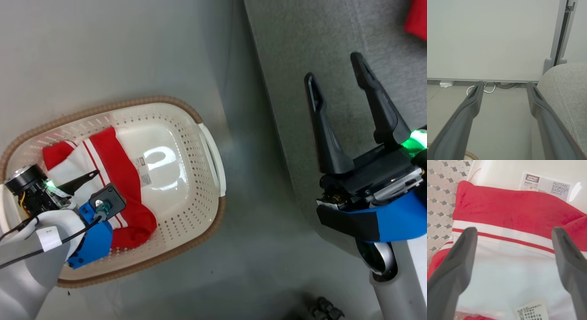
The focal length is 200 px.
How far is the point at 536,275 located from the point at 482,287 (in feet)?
0.157

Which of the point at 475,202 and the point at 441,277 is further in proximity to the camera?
the point at 475,202

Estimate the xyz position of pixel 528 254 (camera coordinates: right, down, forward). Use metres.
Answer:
(0.020, 0.013, 0.179)

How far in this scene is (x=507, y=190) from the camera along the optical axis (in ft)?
0.682

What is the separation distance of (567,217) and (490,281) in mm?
97

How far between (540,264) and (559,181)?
10.9 centimetres

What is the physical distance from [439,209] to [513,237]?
0.079 metres

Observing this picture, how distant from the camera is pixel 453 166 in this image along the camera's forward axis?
19.2cm

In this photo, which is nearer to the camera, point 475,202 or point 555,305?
point 555,305

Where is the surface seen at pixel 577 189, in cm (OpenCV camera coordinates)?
(8.3, -5.9, 21.9)

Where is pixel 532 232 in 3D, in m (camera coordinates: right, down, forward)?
(0.024, -0.007, 0.186)

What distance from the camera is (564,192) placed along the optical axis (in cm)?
22.2

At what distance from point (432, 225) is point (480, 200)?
0.054m

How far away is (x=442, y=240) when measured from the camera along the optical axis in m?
0.215

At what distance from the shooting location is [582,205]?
218 millimetres

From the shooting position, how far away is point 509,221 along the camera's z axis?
0.638ft

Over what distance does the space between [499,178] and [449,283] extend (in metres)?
0.187

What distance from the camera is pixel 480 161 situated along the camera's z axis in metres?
0.227

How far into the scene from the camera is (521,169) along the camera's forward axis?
232mm

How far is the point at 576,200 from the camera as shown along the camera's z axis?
219 mm

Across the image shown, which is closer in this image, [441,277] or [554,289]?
[441,277]

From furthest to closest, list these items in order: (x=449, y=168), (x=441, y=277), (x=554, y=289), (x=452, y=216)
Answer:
(x=452, y=216) → (x=449, y=168) → (x=554, y=289) → (x=441, y=277)

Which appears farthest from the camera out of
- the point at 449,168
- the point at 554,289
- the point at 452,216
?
the point at 452,216
